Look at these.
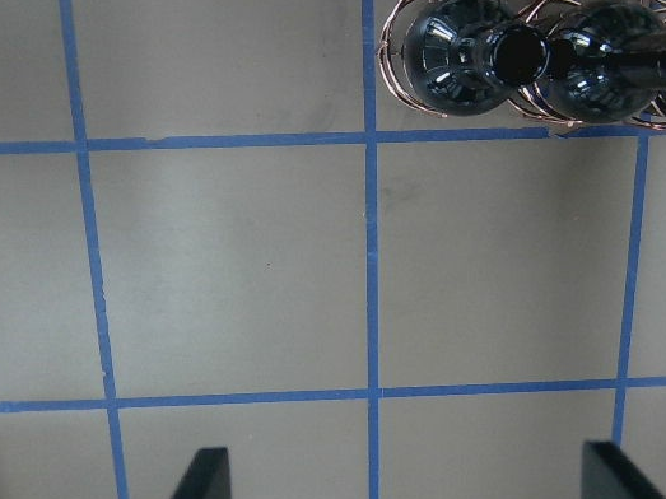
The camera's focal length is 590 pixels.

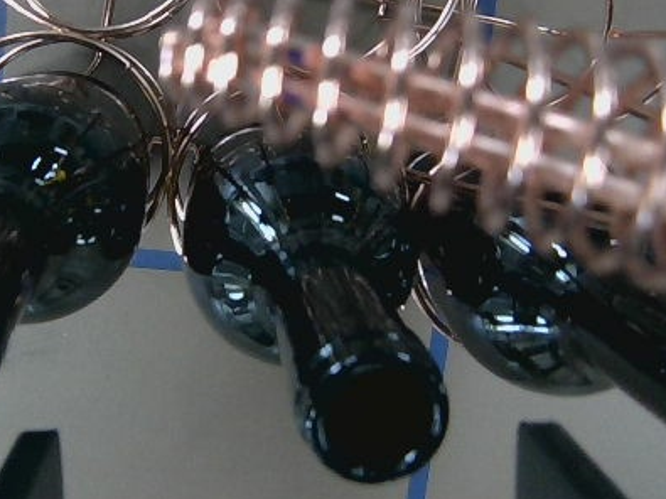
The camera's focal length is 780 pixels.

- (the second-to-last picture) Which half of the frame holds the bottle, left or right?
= right
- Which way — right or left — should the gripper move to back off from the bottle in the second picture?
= right
